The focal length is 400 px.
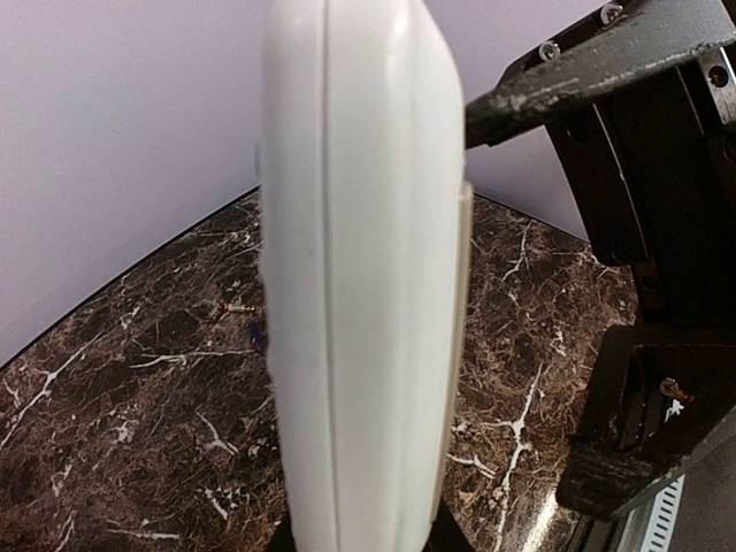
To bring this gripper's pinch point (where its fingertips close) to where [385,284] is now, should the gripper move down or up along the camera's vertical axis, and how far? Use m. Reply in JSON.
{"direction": "up", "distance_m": 0.053}

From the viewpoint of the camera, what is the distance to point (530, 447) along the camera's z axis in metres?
0.380

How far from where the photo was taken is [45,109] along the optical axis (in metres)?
0.378

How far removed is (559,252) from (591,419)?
62.5 cm

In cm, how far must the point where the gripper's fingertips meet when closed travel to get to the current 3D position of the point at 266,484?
31.6

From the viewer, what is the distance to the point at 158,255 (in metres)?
0.599

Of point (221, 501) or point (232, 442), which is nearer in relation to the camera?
point (221, 501)

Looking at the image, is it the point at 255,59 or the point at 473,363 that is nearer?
the point at 473,363

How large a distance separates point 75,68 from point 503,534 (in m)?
0.754

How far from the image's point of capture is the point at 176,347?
469 mm

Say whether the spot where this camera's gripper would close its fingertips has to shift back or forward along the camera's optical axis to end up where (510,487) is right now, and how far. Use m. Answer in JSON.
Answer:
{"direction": "forward", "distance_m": 0.257}

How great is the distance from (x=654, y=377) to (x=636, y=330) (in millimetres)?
18

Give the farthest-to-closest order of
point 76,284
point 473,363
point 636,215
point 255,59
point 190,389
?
point 255,59, point 76,284, point 473,363, point 190,389, point 636,215

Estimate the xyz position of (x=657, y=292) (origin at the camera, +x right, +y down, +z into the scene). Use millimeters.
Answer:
(103, 5, 109)

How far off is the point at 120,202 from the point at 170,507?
1.492ft

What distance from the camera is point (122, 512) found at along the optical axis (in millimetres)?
310

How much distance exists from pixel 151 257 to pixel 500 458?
1.942ft

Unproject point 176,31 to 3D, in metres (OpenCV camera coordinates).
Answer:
(-0.282, -0.381, 0.483)

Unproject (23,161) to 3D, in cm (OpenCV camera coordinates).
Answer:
(-45.0, -15.6, 38.0)

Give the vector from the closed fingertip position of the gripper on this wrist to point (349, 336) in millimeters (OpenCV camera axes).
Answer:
(-3, -48, -53)

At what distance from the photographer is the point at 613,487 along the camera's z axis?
0.056 meters

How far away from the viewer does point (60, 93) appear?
38.5 centimetres

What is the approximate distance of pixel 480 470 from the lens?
36.4cm

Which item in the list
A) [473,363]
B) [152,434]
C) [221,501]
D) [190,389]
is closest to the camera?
[221,501]

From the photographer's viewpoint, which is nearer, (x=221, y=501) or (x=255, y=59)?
(x=221, y=501)

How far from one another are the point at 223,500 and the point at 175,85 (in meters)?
0.584

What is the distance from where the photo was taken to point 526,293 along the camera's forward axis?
0.550 m
